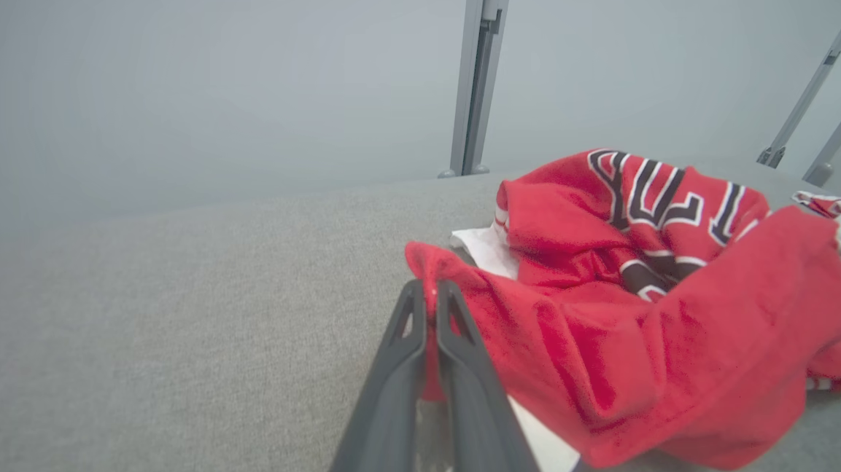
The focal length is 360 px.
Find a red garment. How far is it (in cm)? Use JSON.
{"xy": [669, 372], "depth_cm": 11.5}
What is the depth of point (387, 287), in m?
0.23
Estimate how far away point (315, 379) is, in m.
0.17
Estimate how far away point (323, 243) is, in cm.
26.3
